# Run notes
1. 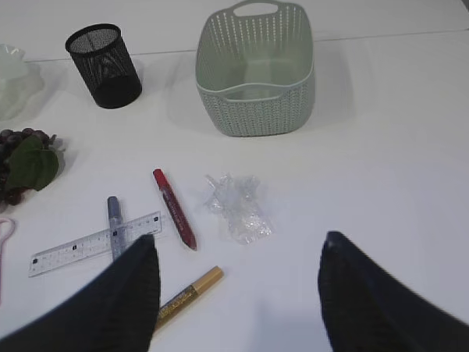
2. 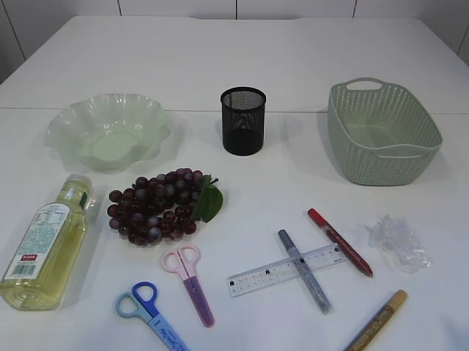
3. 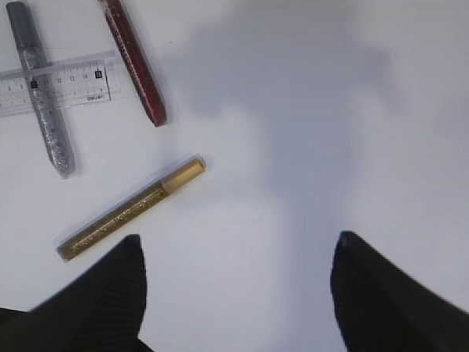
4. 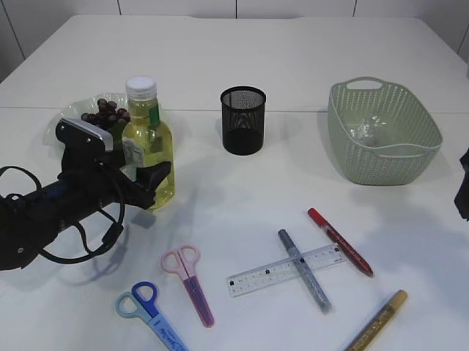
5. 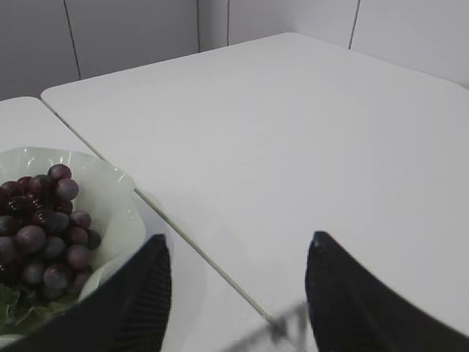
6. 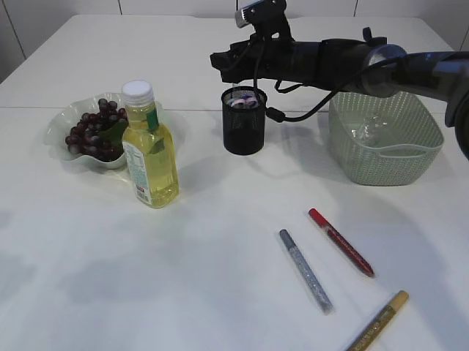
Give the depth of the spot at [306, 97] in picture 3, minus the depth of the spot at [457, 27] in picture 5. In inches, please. -14.7 in
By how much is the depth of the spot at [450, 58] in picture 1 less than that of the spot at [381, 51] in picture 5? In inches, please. 8.1 in
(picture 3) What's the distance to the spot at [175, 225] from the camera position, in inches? approximately 11.9 in
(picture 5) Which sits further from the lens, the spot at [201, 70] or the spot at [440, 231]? the spot at [201, 70]
